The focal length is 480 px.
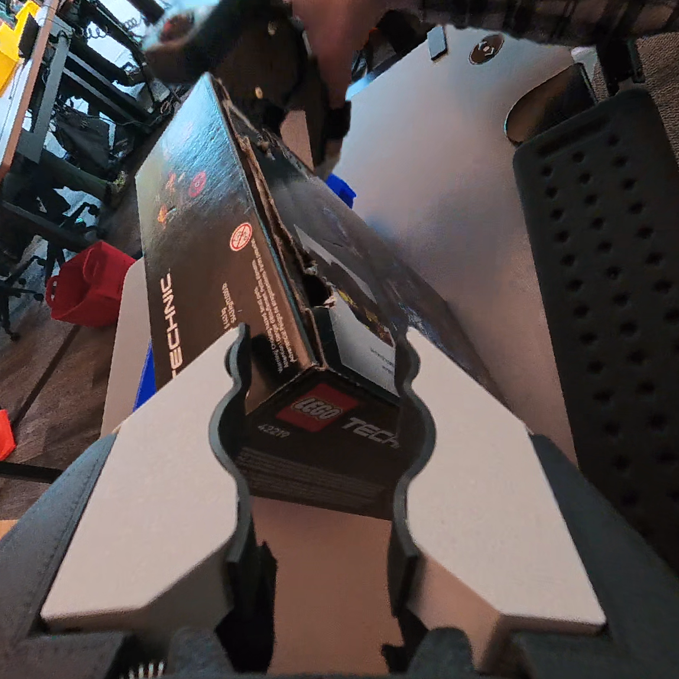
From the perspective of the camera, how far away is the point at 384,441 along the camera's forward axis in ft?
0.607

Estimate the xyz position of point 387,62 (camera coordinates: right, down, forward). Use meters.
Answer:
(0.163, -0.943, 1.777)

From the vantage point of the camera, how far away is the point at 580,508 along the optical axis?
2.99 inches

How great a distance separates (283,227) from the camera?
188 mm

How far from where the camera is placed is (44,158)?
112.96 inches

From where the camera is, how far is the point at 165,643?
0.059m

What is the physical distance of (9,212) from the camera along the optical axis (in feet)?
7.457

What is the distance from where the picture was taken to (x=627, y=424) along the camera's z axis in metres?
0.294

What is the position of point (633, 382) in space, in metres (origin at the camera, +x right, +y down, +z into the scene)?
(0.183, 0.030, 0.301)

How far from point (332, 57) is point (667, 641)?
0.382 meters

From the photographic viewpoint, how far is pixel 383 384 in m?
0.168

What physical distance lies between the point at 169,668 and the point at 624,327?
0.338 meters

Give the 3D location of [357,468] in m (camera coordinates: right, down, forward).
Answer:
(0.007, 0.056, 0.196)

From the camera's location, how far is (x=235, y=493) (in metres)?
0.077
